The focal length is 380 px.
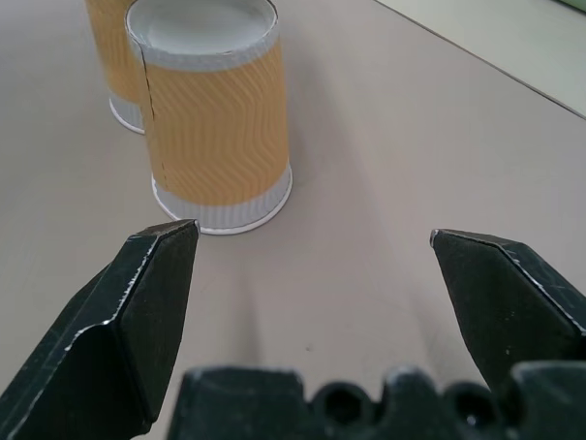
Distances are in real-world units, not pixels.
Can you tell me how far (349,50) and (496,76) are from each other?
4.66 inches

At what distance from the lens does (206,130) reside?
0.473 ft

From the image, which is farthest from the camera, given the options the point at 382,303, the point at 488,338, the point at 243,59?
the point at 382,303

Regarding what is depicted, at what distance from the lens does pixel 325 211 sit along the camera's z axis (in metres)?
0.210

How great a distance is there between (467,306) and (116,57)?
19.4 centimetres

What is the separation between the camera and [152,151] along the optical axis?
6.50 inches

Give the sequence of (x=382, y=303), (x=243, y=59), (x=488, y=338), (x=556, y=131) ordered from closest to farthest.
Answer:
(x=488, y=338)
(x=243, y=59)
(x=382, y=303)
(x=556, y=131)

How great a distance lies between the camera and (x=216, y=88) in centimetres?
13.3

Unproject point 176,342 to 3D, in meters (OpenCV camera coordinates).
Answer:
(-0.026, 0.027, 0.084)

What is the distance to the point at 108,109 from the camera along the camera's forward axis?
9.73 inches

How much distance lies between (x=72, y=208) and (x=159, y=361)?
0.530 ft

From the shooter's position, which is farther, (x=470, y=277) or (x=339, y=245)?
(x=339, y=245)

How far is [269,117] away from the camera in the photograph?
6.10 inches

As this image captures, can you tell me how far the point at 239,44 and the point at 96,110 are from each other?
0.160 m

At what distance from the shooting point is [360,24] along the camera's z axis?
13.24 inches

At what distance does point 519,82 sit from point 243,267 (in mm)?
261

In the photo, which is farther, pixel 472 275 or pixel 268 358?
pixel 268 358

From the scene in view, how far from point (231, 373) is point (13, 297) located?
0.540ft

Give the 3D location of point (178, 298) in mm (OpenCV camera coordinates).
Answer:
(-26, 18, 86)

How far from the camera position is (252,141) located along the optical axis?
0.508 feet

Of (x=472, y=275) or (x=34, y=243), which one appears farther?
(x=34, y=243)

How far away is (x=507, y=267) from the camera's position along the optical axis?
0.237ft

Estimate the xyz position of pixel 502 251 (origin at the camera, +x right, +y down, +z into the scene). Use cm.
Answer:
(4.1, 0.6, 7.5)
